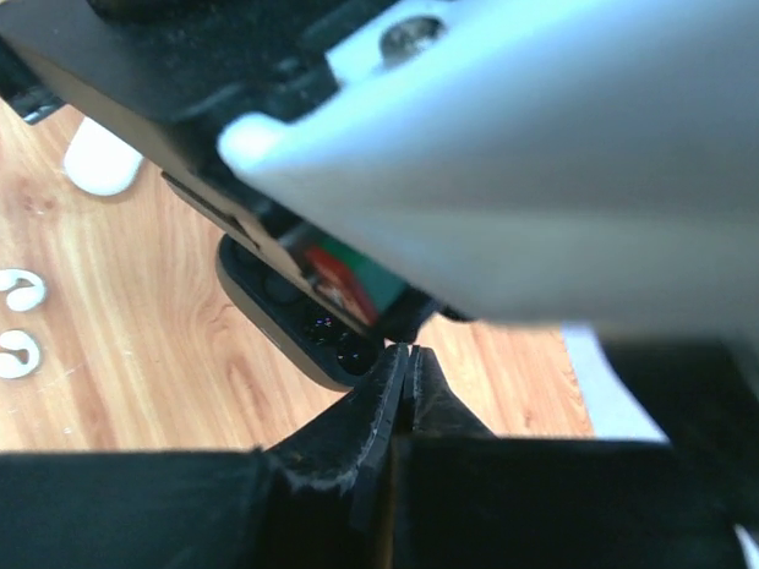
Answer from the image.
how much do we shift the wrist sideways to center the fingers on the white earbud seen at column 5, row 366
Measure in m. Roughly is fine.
Looks like 0.24 metres to the left.
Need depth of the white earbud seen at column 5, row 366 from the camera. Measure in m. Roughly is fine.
That's 0.31 metres.
